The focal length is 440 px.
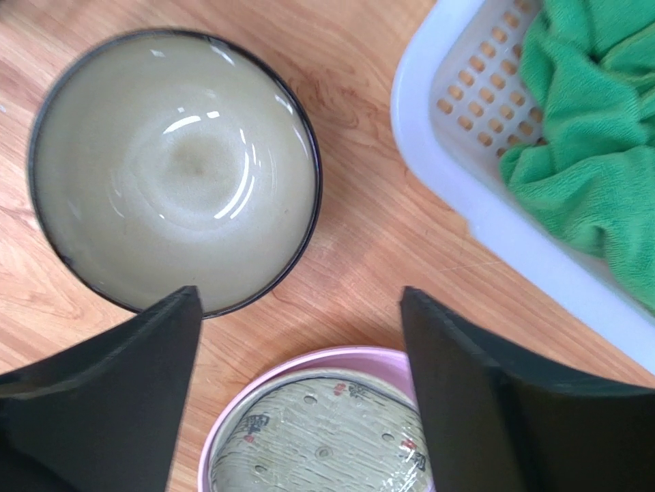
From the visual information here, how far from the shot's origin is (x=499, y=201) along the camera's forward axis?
0.567 feet

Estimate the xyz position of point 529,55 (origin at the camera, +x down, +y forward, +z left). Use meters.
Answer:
(-0.101, 0.238, -0.107)

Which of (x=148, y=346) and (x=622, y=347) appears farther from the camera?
(x=622, y=347)

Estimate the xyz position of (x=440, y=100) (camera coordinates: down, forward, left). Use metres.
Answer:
(-0.083, 0.255, -0.064)

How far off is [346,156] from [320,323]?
0.109m

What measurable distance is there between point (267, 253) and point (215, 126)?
64mm

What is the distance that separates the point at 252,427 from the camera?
292 millimetres

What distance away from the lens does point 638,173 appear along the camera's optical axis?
0.207 m

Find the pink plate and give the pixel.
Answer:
(282, 374)

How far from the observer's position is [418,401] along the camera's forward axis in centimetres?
12.9

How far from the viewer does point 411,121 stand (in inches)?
6.23

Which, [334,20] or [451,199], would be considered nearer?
[451,199]

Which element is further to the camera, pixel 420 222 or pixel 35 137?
pixel 420 222

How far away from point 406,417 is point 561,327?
0.411ft

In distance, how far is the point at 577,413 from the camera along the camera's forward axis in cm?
5.5

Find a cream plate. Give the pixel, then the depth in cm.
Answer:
(322,441), 30.5 cm

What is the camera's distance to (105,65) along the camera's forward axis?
0.170 meters

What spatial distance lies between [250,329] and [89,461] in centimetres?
21.6

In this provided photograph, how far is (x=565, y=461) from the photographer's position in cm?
6.1
